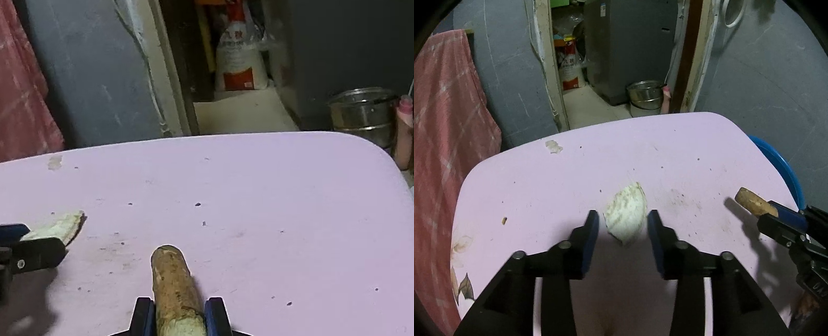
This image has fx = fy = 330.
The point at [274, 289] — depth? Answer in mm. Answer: 146
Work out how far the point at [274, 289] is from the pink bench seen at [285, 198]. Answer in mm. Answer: 68
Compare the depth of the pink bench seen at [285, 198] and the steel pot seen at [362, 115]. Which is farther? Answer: steel pot
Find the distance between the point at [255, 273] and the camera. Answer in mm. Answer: 156
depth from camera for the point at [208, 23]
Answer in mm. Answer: 1458
